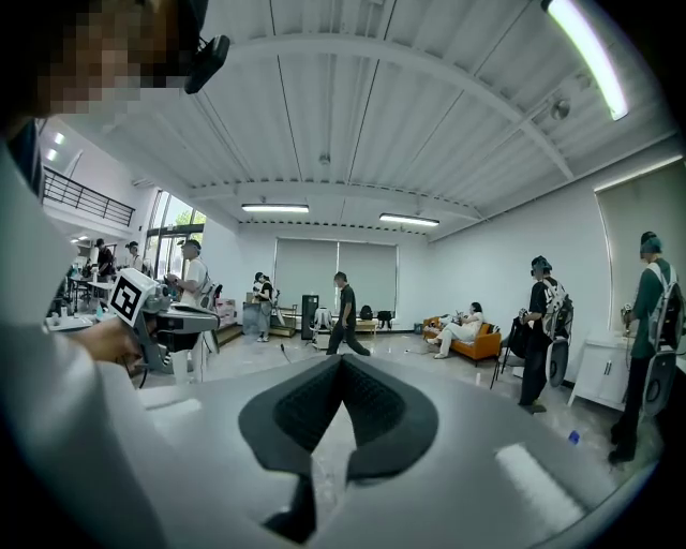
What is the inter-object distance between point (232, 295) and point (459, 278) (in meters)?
6.227

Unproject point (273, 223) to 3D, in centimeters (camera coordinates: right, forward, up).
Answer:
(-202.2, 445.3, 151.6)

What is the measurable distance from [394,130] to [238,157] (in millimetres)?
2028

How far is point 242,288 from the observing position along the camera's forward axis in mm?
4305

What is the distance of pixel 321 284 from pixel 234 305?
2602 mm

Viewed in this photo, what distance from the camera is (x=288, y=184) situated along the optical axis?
240.1 centimetres

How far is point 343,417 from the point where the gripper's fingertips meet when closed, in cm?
190.1

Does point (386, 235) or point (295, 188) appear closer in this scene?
point (295, 188)

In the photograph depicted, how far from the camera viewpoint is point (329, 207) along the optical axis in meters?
3.393

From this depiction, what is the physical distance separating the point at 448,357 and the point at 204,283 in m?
4.154

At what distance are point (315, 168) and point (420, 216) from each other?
8.595 feet

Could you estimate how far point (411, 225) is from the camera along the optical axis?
13.591 feet

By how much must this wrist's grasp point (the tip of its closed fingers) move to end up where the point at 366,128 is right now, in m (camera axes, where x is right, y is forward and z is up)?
(0.257, 1.270, 1.623)

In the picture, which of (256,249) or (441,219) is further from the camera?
(256,249)

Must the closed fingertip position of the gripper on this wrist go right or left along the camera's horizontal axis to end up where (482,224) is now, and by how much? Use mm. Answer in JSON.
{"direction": "right", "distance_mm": 3044}

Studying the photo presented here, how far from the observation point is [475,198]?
92.93 inches

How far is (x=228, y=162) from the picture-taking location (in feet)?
5.853

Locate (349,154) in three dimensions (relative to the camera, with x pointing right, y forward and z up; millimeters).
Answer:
(94, 1811, 1546)

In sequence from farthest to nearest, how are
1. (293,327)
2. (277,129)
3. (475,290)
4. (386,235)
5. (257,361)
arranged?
(386,235), (293,327), (475,290), (257,361), (277,129)

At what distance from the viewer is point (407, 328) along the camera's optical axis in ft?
15.265

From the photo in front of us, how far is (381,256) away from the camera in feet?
15.826

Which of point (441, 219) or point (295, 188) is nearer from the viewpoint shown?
point (295, 188)

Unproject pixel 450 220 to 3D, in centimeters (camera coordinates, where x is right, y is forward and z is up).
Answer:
(266.3, 346.5, 135.0)

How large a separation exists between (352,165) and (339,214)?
177.9 centimetres

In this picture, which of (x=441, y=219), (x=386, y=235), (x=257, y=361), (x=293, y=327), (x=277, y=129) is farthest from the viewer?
(x=386, y=235)

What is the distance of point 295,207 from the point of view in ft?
8.599

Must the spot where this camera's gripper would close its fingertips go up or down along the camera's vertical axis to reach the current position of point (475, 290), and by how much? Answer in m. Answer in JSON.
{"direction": "down", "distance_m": 0.281}
